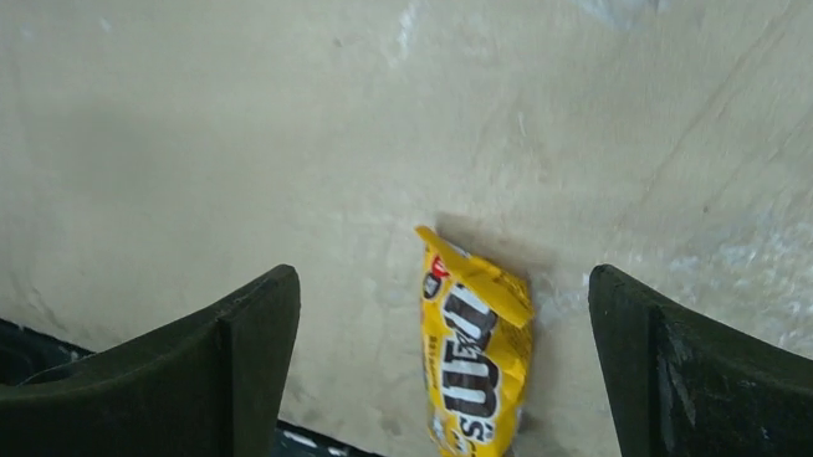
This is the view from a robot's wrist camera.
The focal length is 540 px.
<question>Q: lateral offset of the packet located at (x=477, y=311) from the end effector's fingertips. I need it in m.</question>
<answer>Roughly 0.013 m right.</answer>
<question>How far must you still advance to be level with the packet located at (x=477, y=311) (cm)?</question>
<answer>2.4 cm.</answer>
